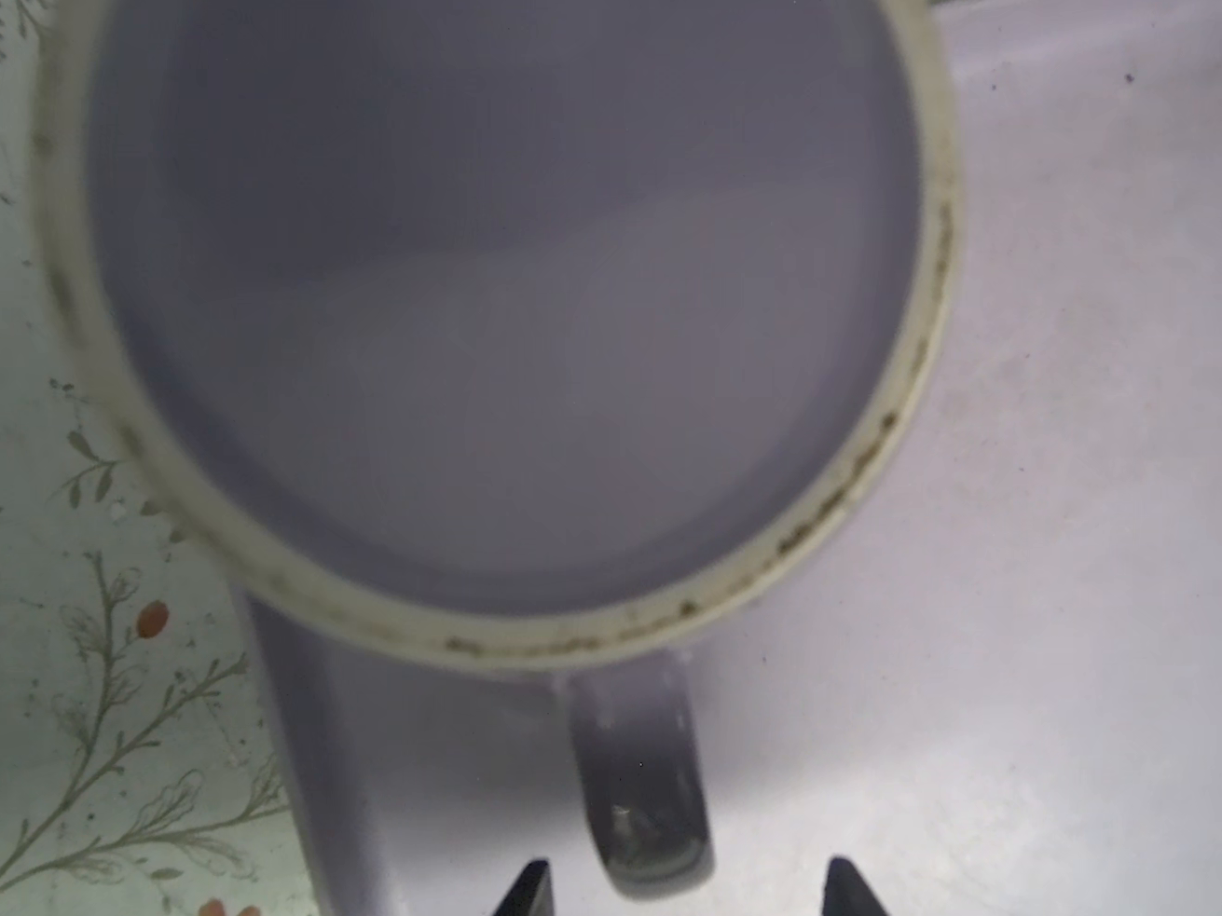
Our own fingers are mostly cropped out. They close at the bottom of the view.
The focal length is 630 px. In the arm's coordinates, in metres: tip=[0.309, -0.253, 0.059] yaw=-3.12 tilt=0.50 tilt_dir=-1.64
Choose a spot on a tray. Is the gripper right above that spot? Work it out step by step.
Tray: at (1160, 691)
Spot straight below the gripper: (670, 792)
Error right in the picture ≈ 0.111 m
Error up in the picture ≈ 0.020 m
Picture right, in the arm's axes = (cos(yaw), sin(yaw)) = (cos(-3.12), sin(-3.12)) = (-1.000, -0.022)
Picture up, in the arm's axes = (-sin(yaw), cos(yaw)) = (0.022, -1.000)
Move = error right * picture right + error up * picture up = 0.111 * (-1.000, -0.022) + 0.020 * (0.022, -1.000) = (-0.111, -0.022) m
Goal = tip + move = (0.309, -0.253) + (-0.111, -0.022) = (0.198, -0.275) m
Distance to move = sqrt((-0.111)^2 + (-0.022)^2) = 0.113 m
Lined up (within 0.02 m)? 0.113 >= 0.02, so no
